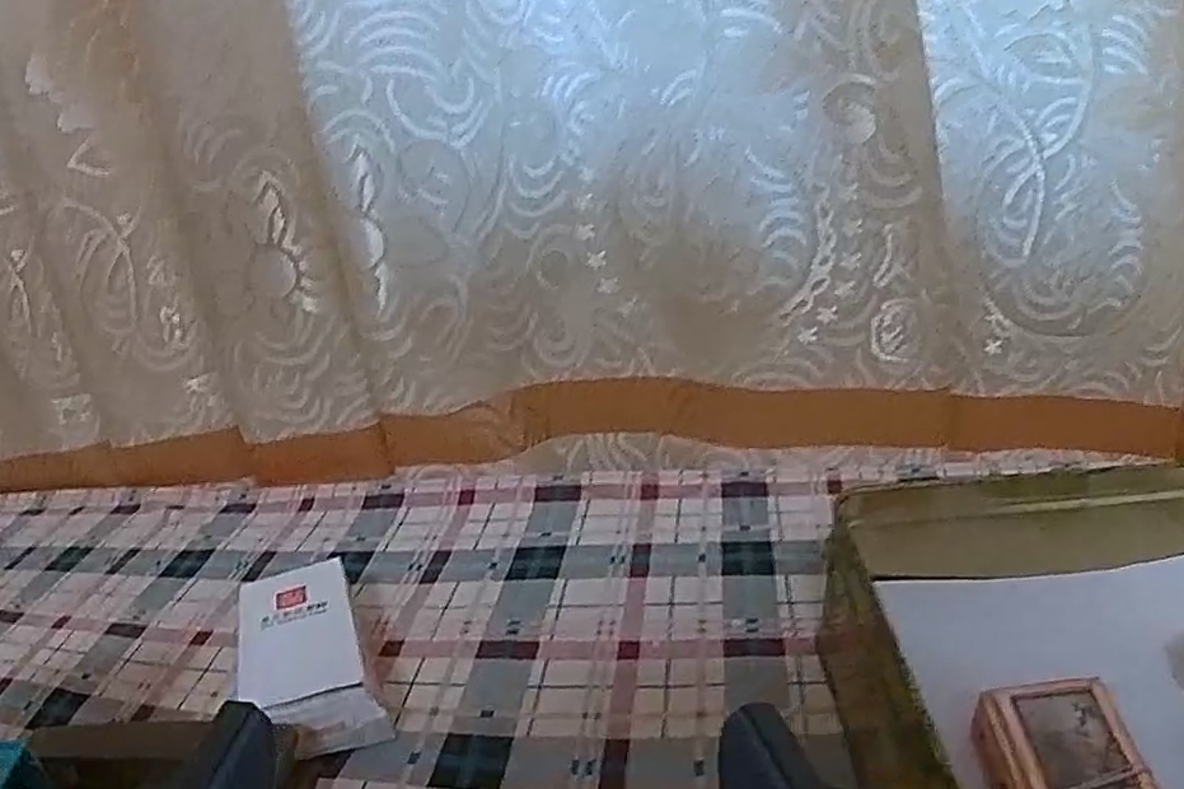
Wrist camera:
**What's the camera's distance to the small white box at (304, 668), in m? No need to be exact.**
0.23 meters or so.

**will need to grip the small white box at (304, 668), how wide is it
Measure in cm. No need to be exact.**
roughly 4 centimeters

